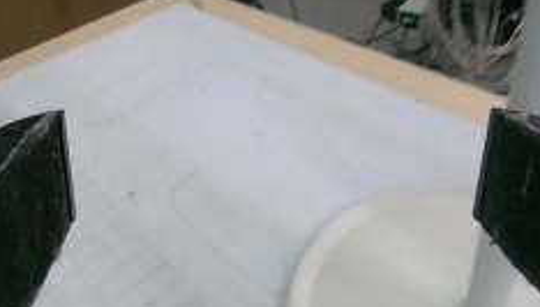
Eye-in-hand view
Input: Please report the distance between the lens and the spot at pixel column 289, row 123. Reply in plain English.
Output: It's roughly 44.9cm from the lens.
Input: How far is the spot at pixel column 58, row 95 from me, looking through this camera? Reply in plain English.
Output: Its depth is about 53.5cm.
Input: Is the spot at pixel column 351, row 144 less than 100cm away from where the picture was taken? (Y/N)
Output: Y
